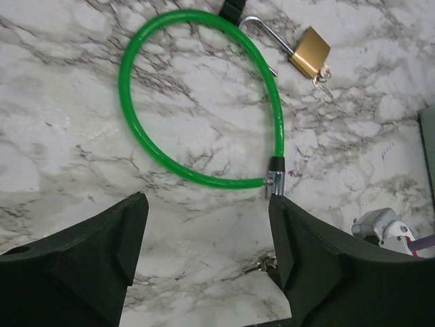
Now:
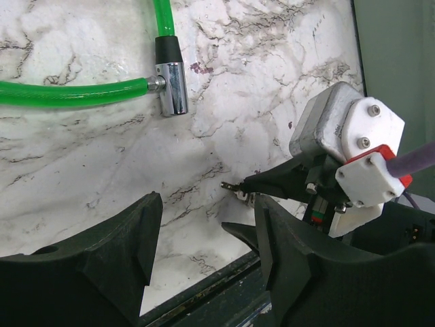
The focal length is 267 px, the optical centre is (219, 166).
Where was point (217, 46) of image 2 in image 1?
[307, 161]
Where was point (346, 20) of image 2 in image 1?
[415, 146]
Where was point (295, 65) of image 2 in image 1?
[364, 177]
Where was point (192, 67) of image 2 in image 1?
[289, 173]
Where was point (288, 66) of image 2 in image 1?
[358, 177]
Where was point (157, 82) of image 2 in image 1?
[268, 181]
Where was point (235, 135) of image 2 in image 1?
hidden
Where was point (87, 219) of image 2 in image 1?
[211, 251]
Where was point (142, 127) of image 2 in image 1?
[253, 204]
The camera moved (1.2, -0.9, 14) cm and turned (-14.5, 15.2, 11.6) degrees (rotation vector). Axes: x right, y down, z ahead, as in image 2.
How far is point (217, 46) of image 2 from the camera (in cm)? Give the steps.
Match in image 1: (307, 161)
Lens distortion: small
With the camera's turn undone = (307, 161) rotated by (14.5, -15.2, -11.6) degrees = (226, 83)
Shift in y = 83 - 46 = 37 px
Pixels from centre = 83 - 166 = -83 px
Depth = (focal length * move down - pixels from centre * move ahead) / shift = (267 * (-0.9) - (-83) * 14) / 37 = (-240.3 - (-1162)) / 37 = 921.7 / 37 = 24.9 cm
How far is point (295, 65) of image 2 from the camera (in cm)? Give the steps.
Match in image 1: (364, 177)
Lens distortion: small
With the camera's turn undone = (364, 177) rotated by (14.5, -15.2, -11.6) degrees = (278, 90)
Shift in y = 90 - 65 = 25 px
Pixels from centre = 90 - 166 = -76 px
Depth = (focal length * move down - pixels from centre * move ahead) / shift = (267 * (-0.9) - (-76) * 14) / 25 = (-240.3 - (-1064)) / 25 = 823.7 / 25 = 32.9 cm
